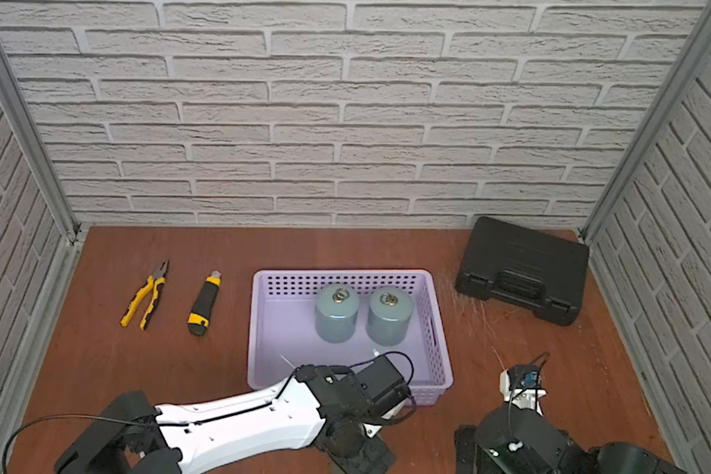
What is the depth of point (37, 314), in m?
1.132
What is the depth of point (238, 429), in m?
0.514
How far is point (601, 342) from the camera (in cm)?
105.0
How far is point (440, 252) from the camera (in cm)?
119.9
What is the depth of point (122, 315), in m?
1.063
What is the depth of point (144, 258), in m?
1.176
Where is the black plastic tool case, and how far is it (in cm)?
(545, 272), 108.6 cm
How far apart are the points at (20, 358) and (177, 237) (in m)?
0.399
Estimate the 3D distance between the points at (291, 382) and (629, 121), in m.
0.888
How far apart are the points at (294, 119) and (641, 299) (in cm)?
78.1
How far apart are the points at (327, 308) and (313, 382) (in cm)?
39.6
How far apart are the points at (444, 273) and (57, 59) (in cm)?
84.2
